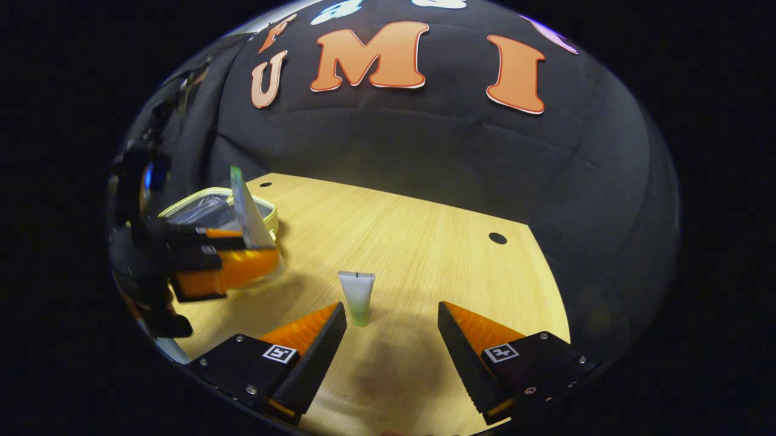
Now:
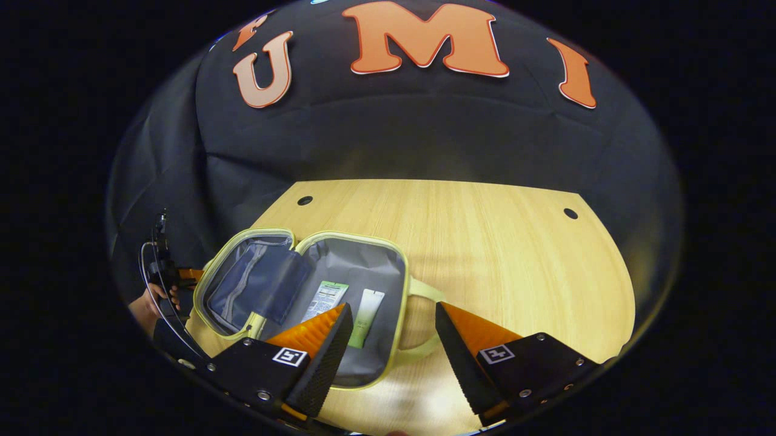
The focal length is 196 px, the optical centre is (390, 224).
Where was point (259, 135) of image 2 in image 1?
[253, 128]
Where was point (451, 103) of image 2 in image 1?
[374, 116]
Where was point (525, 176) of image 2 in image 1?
[449, 189]
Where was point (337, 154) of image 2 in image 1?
[296, 153]
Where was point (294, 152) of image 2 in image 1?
[271, 146]
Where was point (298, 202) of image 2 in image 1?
[260, 185]
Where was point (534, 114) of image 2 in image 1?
[454, 122]
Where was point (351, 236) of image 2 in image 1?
[258, 200]
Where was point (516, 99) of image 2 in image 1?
[433, 108]
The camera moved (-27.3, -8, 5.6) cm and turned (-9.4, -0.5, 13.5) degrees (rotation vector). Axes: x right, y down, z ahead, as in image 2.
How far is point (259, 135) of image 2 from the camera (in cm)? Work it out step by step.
In image 1: (253, 128)
Lens distortion: too large to triangulate
Estimated depth ≈ 49.6 cm
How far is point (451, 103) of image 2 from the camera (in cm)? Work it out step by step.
In image 1: (374, 116)
Lens distortion: too large to triangulate
Estimated depth ≈ 36.1 cm
